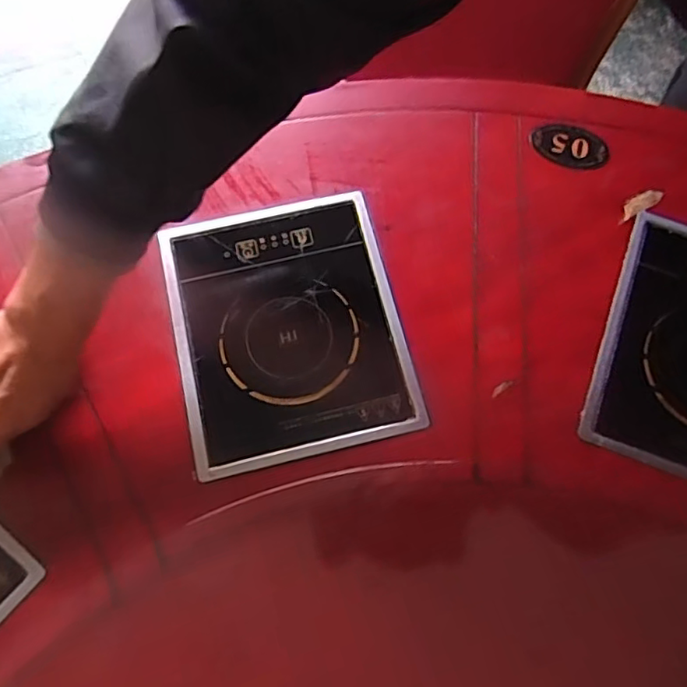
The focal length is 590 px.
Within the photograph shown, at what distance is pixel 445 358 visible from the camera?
0.52 m

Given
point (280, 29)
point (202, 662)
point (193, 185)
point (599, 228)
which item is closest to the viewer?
point (280, 29)

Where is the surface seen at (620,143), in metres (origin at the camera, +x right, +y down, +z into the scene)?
(0.283, -0.204, 0.600)

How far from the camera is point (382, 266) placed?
1.801 feet

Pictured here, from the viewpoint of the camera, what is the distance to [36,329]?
0.41 meters

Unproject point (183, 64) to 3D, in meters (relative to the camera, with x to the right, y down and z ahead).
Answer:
(-0.085, -0.147, 0.310)

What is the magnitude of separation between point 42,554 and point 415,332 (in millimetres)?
357

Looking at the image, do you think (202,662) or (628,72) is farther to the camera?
(628,72)

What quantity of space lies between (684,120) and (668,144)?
0.04 m

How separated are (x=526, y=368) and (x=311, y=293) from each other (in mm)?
202

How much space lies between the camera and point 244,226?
1.861 ft

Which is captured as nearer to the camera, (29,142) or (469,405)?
(469,405)

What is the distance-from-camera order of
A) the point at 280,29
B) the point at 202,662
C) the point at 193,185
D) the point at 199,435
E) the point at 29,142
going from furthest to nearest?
the point at 29,142
the point at 199,435
the point at 202,662
the point at 193,185
the point at 280,29

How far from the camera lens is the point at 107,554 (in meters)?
0.47

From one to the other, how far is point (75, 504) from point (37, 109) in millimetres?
1510

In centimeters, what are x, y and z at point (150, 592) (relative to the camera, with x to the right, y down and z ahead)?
(-14.9, 19.3, 45.5)

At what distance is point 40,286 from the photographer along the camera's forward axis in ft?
1.29

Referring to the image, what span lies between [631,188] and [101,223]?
49.5cm

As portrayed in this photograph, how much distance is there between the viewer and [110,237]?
385mm

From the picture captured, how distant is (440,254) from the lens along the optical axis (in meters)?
0.56

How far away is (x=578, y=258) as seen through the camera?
1.827ft

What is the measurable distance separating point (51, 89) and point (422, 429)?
5.487ft

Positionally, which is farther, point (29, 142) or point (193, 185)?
point (29, 142)
